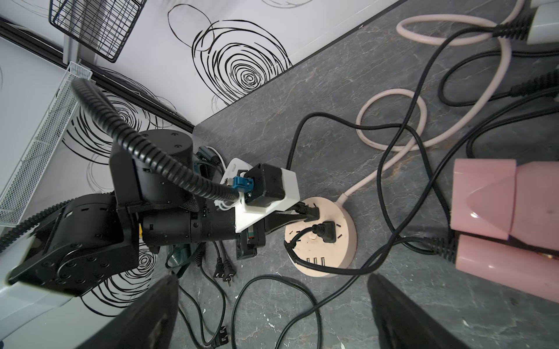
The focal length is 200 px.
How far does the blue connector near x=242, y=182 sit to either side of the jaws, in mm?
28 mm to the left
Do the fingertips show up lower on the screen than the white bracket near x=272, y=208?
yes
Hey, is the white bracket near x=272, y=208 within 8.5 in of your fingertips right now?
yes
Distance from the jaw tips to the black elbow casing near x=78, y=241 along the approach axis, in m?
~0.060 m
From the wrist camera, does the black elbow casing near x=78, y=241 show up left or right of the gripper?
left
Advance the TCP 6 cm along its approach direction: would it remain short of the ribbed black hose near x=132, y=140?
no
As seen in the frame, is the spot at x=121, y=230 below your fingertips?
no
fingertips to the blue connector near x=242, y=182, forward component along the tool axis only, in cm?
~8.5 cm
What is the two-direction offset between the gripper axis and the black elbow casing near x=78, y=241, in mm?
168 mm to the left; 34 mm down
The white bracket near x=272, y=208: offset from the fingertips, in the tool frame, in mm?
3 mm to the left; 25 mm down; 93 mm forward
